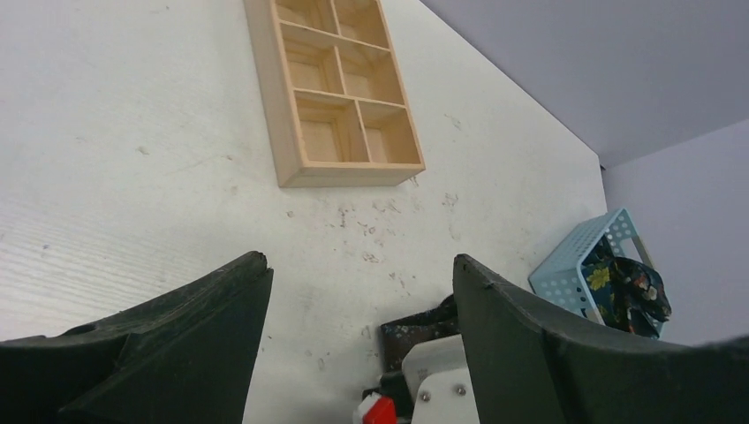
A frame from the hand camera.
The wooden tray near (344, 143) is located twelve inches from the end effector's fingertips.
